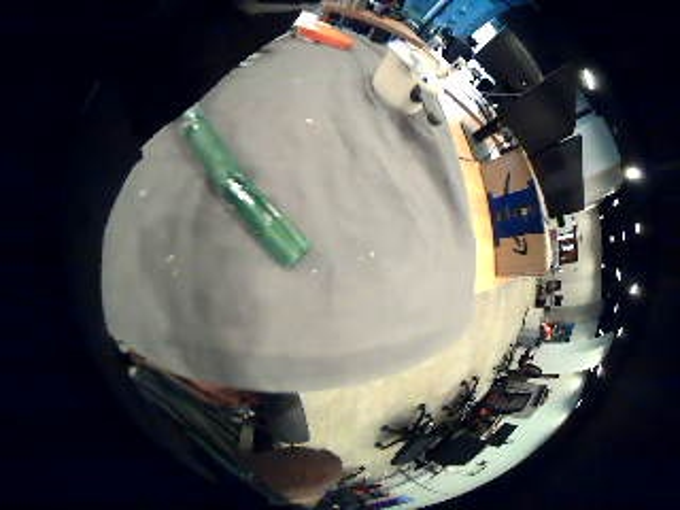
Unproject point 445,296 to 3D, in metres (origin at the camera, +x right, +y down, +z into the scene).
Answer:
(0.154, 0.097, 0.213)

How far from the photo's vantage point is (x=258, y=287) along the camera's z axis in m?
0.136

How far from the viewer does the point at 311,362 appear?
13.4cm

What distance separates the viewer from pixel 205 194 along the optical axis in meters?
0.127

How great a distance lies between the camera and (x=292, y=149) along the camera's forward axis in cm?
17.1

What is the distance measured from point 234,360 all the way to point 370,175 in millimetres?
257

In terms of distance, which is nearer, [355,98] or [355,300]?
[355,300]

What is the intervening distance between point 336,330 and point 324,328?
1.4 centimetres

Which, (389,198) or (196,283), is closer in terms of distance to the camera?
(196,283)

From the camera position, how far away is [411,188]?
22.6 cm

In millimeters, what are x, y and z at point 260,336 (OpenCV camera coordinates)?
(-77, 97, 125)

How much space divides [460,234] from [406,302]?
15.4cm

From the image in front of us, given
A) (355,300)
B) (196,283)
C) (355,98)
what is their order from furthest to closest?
(355,98)
(355,300)
(196,283)

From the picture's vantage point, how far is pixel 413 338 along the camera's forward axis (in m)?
0.180

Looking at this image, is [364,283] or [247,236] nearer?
[247,236]

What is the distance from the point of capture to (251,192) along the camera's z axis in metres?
0.132

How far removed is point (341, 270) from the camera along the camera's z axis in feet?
0.557

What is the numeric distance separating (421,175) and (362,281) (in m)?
0.190

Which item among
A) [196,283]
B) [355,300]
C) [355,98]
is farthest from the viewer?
[355,98]

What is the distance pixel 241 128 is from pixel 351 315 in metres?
0.246

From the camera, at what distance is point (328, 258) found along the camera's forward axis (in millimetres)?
167

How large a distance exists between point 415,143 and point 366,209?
163 mm

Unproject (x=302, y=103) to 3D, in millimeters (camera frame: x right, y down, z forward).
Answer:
(-56, -179, 185)
